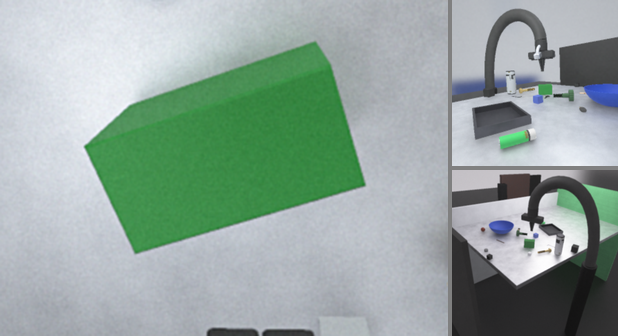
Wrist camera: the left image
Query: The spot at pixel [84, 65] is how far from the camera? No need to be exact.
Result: about 19 centimeters
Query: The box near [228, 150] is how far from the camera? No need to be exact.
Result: about 14 centimeters
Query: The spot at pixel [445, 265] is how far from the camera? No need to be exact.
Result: about 21 centimeters
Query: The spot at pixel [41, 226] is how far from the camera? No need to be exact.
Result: about 22 centimeters
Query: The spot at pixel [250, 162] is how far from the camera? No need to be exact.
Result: about 14 centimeters
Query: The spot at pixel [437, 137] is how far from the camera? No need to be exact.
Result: about 19 centimeters
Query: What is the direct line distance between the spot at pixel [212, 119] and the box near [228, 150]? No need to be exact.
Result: about 1 centimeter
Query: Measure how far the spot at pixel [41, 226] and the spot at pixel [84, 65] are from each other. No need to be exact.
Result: about 7 centimeters
